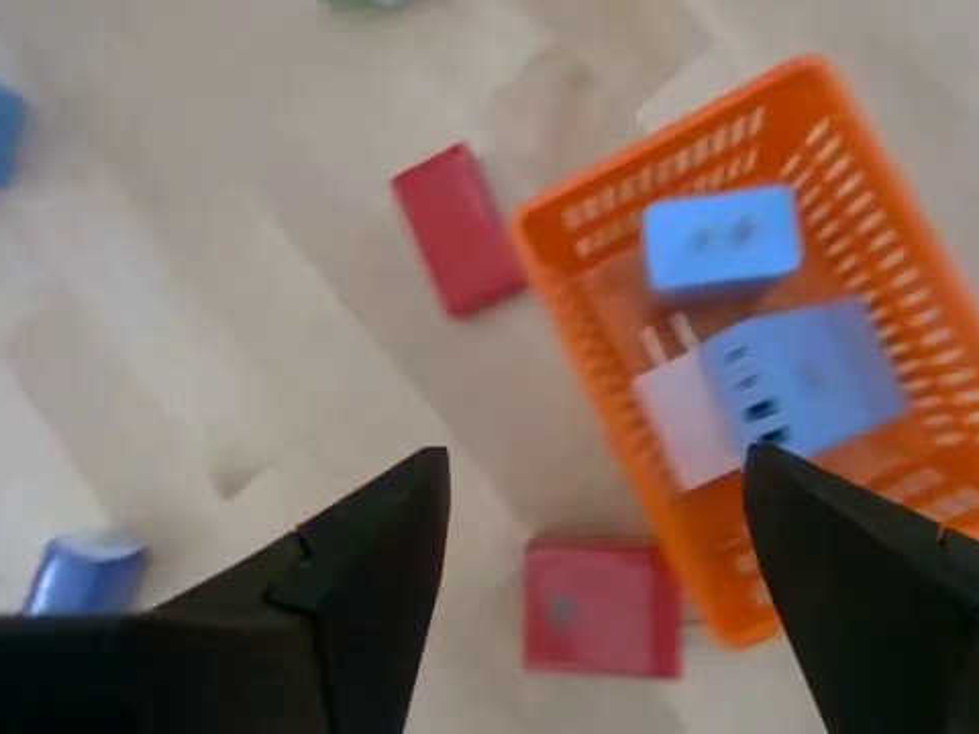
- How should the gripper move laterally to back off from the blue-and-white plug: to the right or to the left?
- Left
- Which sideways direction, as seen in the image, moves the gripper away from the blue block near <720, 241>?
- Left
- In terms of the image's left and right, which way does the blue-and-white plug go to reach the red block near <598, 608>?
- Left
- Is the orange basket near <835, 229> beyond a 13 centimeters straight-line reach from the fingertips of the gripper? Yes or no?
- Yes
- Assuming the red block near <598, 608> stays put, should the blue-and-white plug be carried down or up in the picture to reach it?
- Down
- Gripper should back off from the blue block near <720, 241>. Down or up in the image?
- Down
